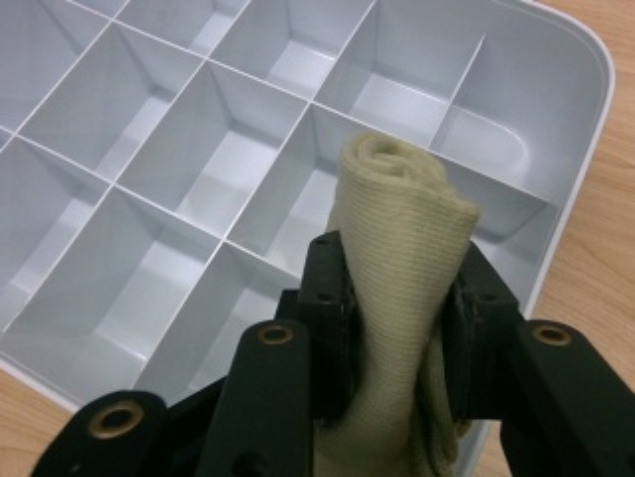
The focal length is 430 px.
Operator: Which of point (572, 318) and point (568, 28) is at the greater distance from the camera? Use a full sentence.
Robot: When point (572, 318) and point (568, 28) are compared by camera distance, the farther is point (572, 318).
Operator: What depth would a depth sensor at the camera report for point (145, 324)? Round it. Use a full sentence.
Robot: The distance from the camera to point (145, 324) comes out to 24 cm.
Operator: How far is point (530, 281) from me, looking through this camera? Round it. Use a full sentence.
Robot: The distance from the camera to point (530, 281) is 16 cm.
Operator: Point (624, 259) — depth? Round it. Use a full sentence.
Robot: In this image, the depth of point (624, 259) is roughly 22 cm.
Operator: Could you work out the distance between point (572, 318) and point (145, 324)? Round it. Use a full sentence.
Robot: The vector from point (572, 318) to point (145, 324) has a length of 23 cm.
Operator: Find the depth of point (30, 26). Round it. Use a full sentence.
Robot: The distance from the camera to point (30, 26) is 26 cm.
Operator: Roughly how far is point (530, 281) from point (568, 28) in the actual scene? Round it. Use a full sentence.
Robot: Measured point to point, point (530, 281) and point (568, 28) are 12 cm apart.
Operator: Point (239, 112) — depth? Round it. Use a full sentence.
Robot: The depth of point (239, 112) is 26 cm.
